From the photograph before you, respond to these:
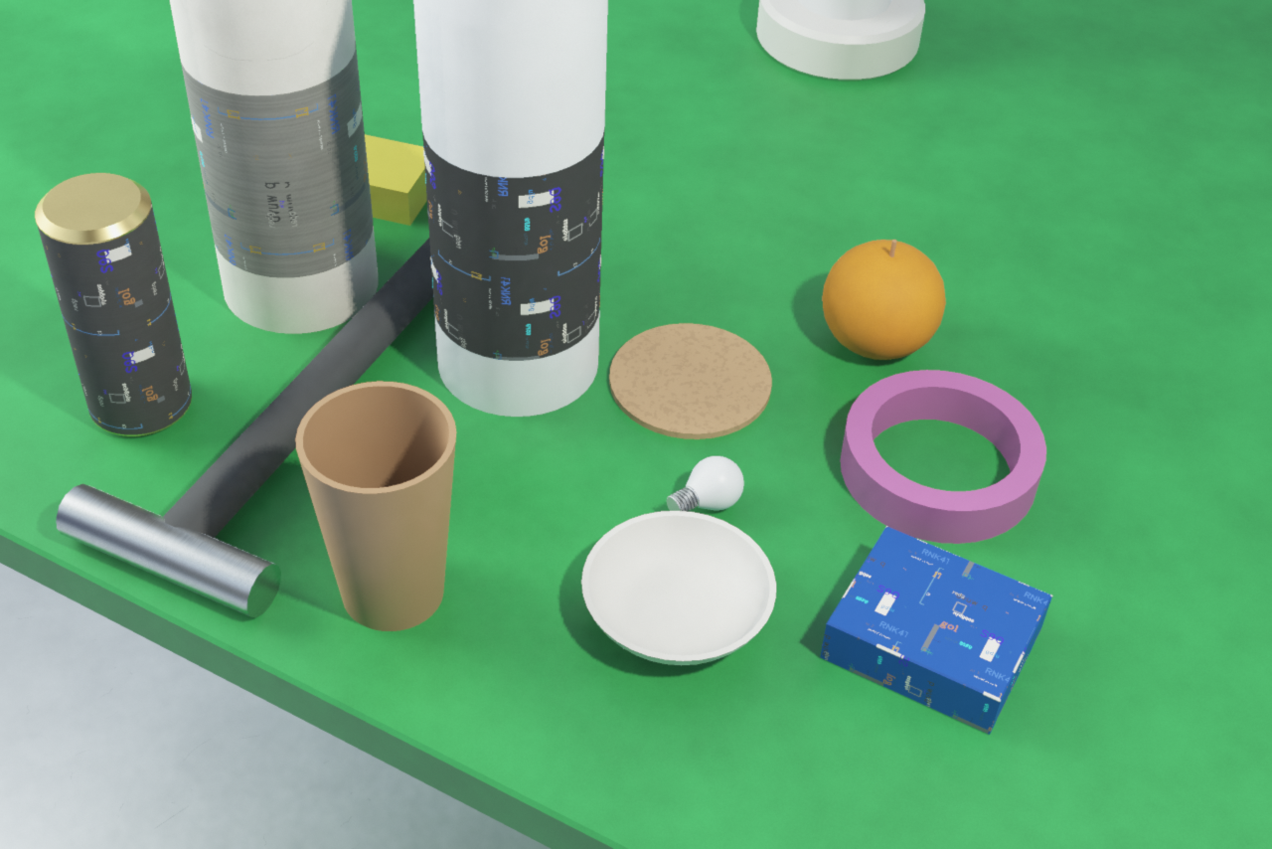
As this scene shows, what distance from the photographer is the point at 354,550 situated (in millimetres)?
712

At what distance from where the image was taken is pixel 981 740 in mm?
727

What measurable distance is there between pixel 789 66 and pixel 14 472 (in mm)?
577

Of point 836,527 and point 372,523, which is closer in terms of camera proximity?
point 372,523

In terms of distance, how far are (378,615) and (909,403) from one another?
0.304 m

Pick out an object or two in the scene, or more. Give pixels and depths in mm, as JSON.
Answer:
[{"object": "bulb", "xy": [710, 486], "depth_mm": 803}]

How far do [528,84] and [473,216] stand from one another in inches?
3.17

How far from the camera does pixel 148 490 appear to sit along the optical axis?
0.817 meters

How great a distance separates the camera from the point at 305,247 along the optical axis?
0.866 meters

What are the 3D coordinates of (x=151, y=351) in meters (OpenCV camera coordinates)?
(-0.241, -0.036, 0.808)

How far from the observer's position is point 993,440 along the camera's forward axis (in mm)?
862

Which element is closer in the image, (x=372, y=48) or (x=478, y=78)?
(x=478, y=78)

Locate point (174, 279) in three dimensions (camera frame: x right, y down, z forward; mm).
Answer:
(-266, -83, 935)

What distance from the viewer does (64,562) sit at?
783 mm

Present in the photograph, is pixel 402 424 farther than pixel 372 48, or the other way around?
pixel 372 48

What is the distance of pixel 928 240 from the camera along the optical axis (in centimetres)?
98.7

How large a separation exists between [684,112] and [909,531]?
0.385 m

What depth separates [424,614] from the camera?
29.94 inches
